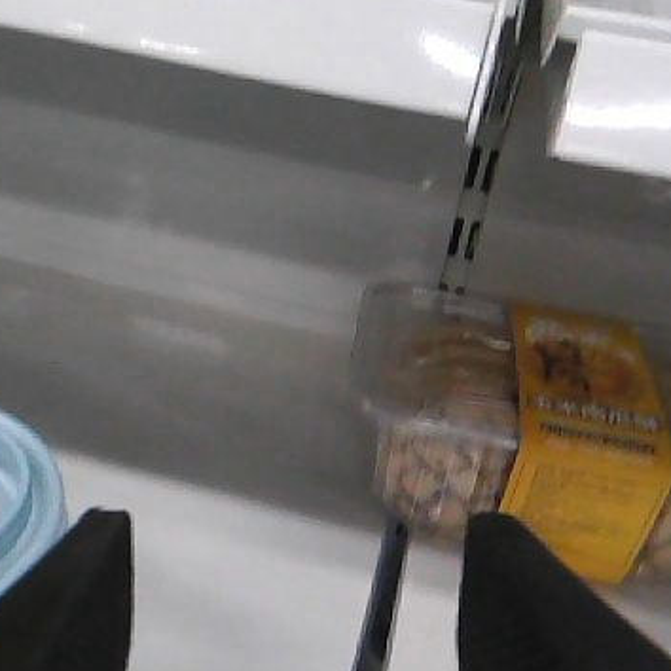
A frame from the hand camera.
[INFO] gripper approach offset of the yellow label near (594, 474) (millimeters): 294
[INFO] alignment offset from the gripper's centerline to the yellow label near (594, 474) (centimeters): right: 14.1 and down: 14.7
